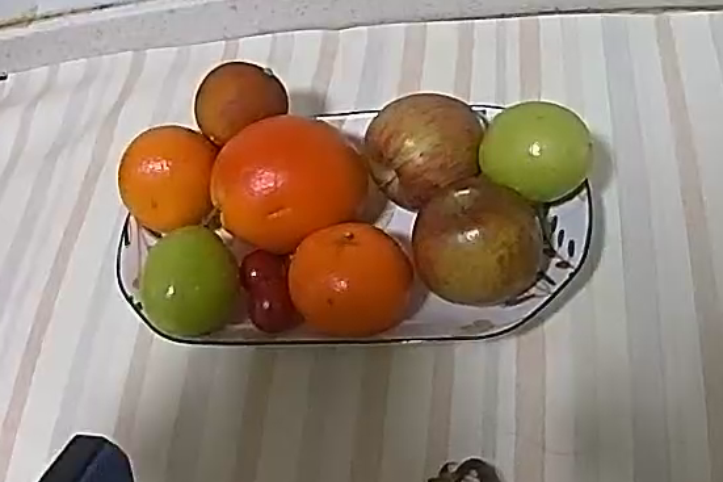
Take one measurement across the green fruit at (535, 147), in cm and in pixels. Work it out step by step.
Physical size ≈ 5.8 cm
Edge pixels: (491, 122), (587, 177)
Size in pixels = sqrt((587 - 491)^2 + (177 - 122)^2) = 111 px
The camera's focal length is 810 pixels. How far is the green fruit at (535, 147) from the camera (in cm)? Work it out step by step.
Depth = focal length * physical size / size in pixels = 810 * 5.8 / 111 = 42.3 cm
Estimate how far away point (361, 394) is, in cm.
41.7
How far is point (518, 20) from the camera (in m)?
0.572
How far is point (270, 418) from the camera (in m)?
0.415
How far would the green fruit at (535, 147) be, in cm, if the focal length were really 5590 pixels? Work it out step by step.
Depth = focal length * physical size / size in pixels = 5590 * 5.8 / 111 = 292.1 cm
